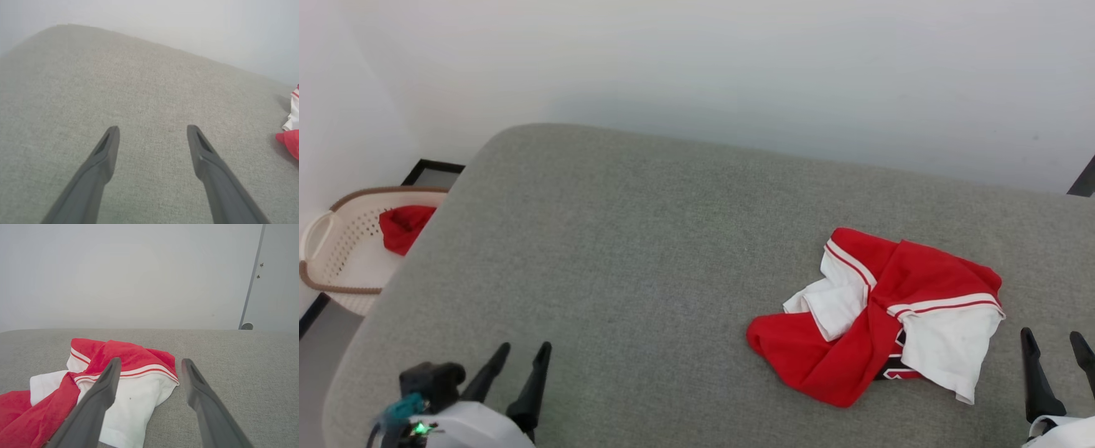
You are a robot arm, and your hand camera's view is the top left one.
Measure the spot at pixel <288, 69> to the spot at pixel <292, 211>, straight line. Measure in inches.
Approx. 26.1in.
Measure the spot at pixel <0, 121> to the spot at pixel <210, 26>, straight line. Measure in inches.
Approx. 24.7in.
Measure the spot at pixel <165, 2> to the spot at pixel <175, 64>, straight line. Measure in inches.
Approx. 12.3in.
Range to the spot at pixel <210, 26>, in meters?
Approx. 0.580m.
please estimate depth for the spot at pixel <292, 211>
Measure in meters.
Approx. 0.207m.
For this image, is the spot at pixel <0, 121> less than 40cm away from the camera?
Yes.
